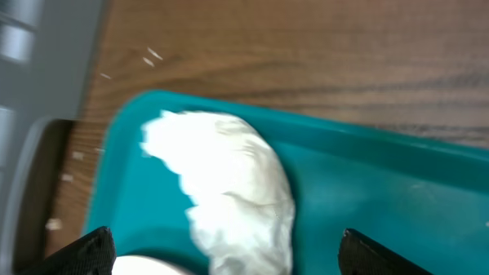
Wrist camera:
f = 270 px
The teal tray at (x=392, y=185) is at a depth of five inches.
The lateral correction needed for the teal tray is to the right.
